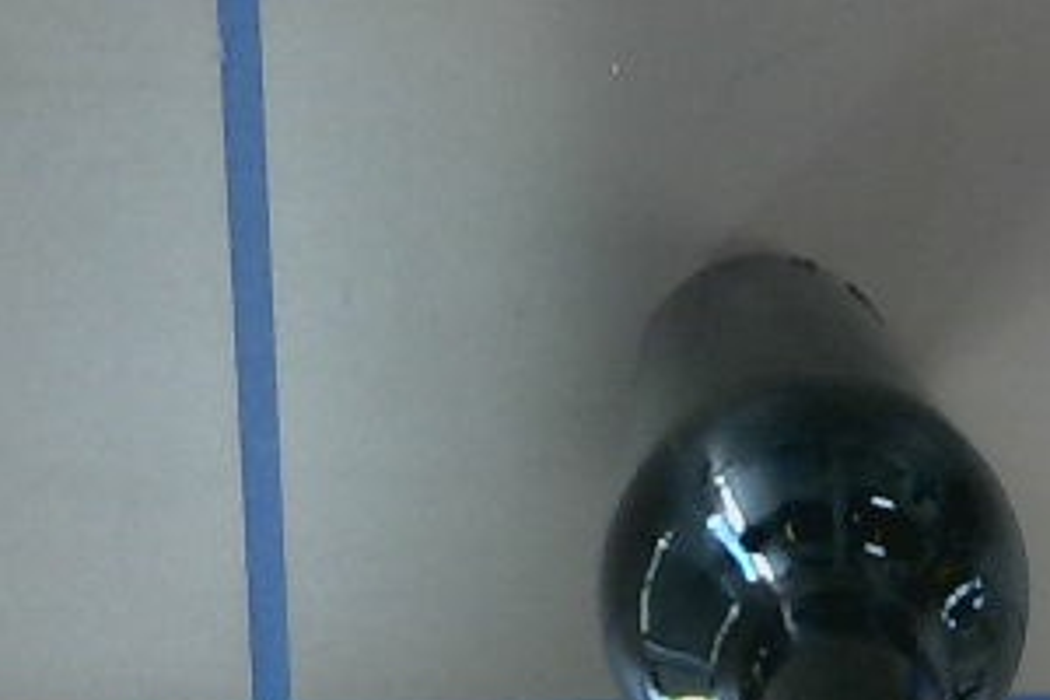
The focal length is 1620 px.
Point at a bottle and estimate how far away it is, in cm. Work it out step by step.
Location: (810, 551)
Edges: (607, 647), (1016, 663)
Span in the image = √((1016 − 607)² + (663 − 647)²) = 409 px
True span ≈ 6.8 cm
Depth = focal length × true span ÷ span in the image = 1620 × 6.8 ÷ 409 = 26.9 cm
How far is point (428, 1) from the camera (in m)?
0.398
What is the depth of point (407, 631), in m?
0.428
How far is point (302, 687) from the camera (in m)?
0.430
